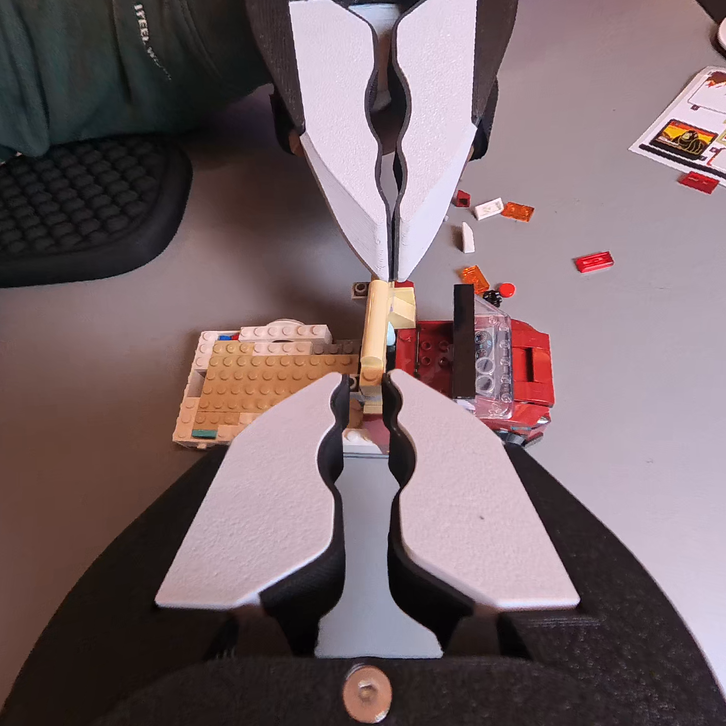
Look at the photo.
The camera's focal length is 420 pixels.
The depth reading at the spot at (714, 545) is 6.2 inches.
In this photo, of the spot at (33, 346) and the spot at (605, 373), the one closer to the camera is the spot at (605, 373).
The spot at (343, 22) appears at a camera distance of 5.9 inches.
